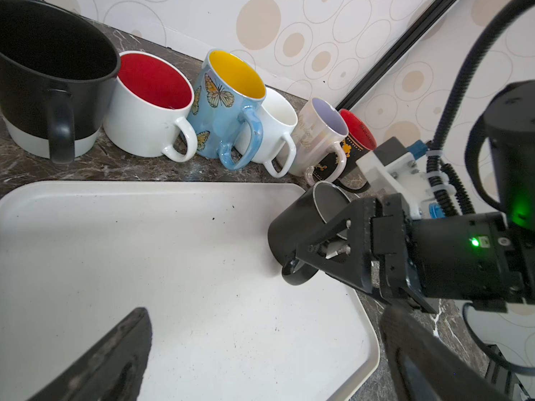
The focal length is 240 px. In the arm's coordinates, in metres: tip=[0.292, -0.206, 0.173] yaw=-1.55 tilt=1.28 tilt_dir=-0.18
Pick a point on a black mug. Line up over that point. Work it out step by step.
Black mug: at (51, 60)
Going straight down, the gripper lands at: (152, 379)
Offset right in the image ≈ -0.176 m
Offset up in the image ≈ 0.216 m
Image right, in the arm's axes = (cos(yaw), sin(yaw)) = (cos(-1.55), sin(-1.55)) = (0.021, -1.000)
Image up, in the arm's axes = (-sin(yaw), cos(yaw)) = (1.000, 0.021)
Move = offset right · image right + offset up · image up = -0.176 · (0.021, -1.000) + 0.216 · (1.000, 0.021) = (0.212, 0.181) m
Goal = tip + move = (0.292, -0.206) + (0.212, 0.181) = (0.504, -0.025) m
Distance to move = √(0.212² + 0.181²) = 0.279 m
Lined up to begin with (within 0.02 m)? 0.279 ≥ 0.02, so no
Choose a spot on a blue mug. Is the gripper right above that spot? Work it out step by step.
Blue mug: at (213, 88)
Going straight down, the gripper lands at: (152, 379)
Offset right in the image ≈ -0.032 m (measured in the arm's xy plane; from this camera angle, the point appears right of the landing spot)
Offset up in the image ≈ 0.244 m
Image right, in the arm's axes = (cos(yaw), sin(yaw)) = (cos(-1.55), sin(-1.55)) = (0.021, -1.000)
Image up, in the arm's axes = (-sin(yaw), cos(yaw)) = (1.000, 0.021)
Move = offset right · image right + offset up · image up = -0.032 · (0.021, -1.000) + 0.244 · (1.000, 0.021) = (0.243, 0.037) m
Goal = tip + move = (0.292, -0.206) + (0.243, 0.037) = (0.535, -0.169) m
Distance to move = √(0.243² + 0.037²) = 0.246 m
Lined up (within 0.02 m)? 0.246 ≥ 0.02, so no
